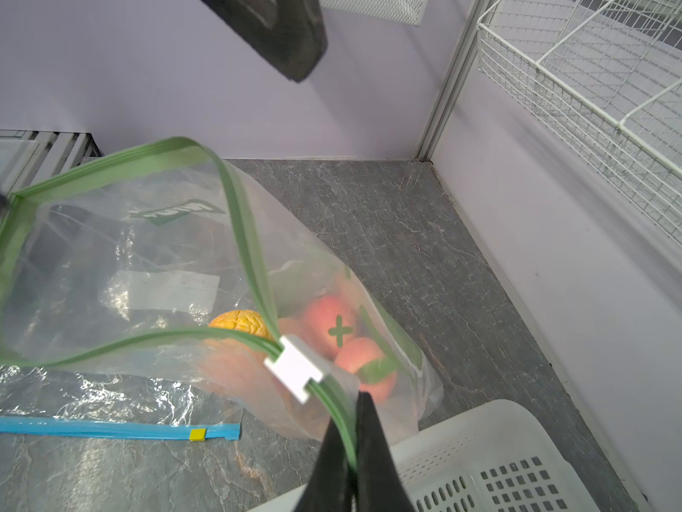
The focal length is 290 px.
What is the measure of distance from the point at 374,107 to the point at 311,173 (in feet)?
0.67

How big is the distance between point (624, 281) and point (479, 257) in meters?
0.21

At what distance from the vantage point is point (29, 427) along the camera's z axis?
11.63 inches

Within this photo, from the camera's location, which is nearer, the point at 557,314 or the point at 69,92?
the point at 557,314

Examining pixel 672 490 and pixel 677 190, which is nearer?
pixel 677 190

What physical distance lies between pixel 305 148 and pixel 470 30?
0.40 metres

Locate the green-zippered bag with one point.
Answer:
(125, 164)

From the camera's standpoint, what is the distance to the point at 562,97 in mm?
265

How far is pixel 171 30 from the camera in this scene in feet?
1.50

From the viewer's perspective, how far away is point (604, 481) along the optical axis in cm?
35.2

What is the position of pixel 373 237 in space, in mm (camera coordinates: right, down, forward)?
(61, -32, 528)

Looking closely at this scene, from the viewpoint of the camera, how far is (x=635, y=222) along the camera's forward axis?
1.146 ft

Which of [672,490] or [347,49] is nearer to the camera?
[672,490]

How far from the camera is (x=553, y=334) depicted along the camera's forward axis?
0.46m

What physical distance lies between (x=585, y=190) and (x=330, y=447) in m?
0.51

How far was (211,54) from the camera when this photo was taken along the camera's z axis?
49.4 centimetres

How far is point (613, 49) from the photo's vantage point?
343mm

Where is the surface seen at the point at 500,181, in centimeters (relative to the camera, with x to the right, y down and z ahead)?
(30.7, -13.5, 53.9)
